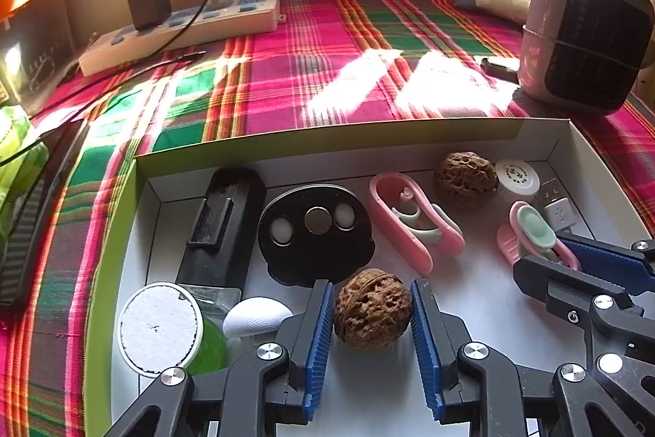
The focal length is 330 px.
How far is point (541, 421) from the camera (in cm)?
6.1
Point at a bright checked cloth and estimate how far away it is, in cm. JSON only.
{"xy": [345, 58], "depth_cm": 25.6}
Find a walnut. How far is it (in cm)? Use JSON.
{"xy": [372, 315], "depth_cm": 10.2}
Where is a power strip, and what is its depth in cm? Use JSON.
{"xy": [255, 13], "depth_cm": 27.2}
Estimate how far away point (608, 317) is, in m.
0.078
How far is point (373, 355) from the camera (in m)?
0.116
